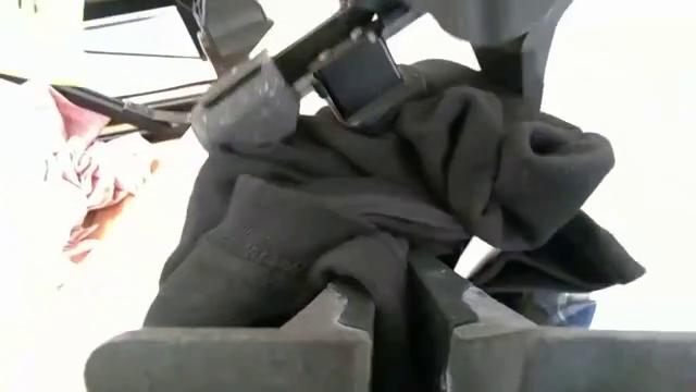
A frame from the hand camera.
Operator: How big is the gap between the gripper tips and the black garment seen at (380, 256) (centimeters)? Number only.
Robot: 2.6
